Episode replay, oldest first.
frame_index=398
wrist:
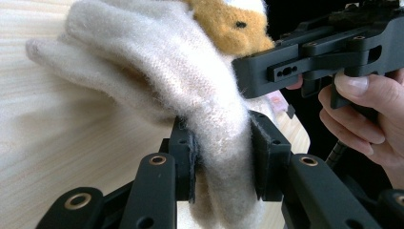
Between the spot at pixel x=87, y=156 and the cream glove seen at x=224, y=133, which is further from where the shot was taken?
the spot at pixel x=87, y=156
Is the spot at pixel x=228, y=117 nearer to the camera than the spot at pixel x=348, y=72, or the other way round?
the spot at pixel x=228, y=117
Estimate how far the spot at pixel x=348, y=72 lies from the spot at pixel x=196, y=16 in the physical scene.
90 mm
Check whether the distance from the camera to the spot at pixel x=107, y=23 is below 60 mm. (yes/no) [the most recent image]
no
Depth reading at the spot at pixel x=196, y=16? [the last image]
93 mm
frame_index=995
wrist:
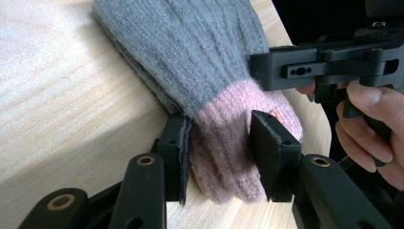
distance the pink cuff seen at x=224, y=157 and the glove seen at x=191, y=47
61 mm
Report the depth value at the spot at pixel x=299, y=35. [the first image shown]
142 mm
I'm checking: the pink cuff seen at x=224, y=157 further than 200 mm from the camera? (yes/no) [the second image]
no
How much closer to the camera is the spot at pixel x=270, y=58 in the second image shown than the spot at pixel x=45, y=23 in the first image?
59 mm
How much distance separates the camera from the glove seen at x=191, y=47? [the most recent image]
111 mm
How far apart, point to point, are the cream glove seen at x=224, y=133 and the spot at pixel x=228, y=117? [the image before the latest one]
7 mm
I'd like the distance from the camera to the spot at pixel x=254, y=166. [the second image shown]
97 mm
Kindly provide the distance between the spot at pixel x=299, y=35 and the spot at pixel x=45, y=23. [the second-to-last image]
213 mm
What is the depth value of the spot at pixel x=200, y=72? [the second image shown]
111 mm
